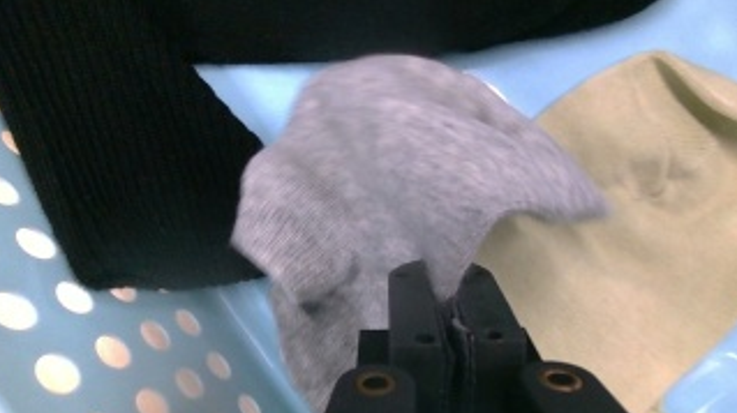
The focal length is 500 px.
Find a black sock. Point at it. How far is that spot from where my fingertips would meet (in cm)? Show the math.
Where the fingertips would meet: pixel (431, 301), depth ~ 11.2 cm
Black sock: pixel (135, 146), depth ~ 13.7 cm
Forward = object depth - fingertip depth = 13.7 - 11.2 = 2.5 cm
Right of the fingertips ~ -7.9 cm
Down from the fingertips ~ -4.1 cm
Straight-line distance = sqrt(forward**2 + right**2 + down**2) = sqrt(2.5**2 + (-7.9)**2 + (-4.1)**2) = 9.2 cm
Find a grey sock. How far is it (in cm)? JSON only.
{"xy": [407, 160], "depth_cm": 10.5}
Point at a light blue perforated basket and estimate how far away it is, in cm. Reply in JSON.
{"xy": [125, 379], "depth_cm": 11.0}
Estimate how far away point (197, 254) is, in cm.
14.0
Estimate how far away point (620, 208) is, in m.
0.142
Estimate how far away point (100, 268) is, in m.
0.118
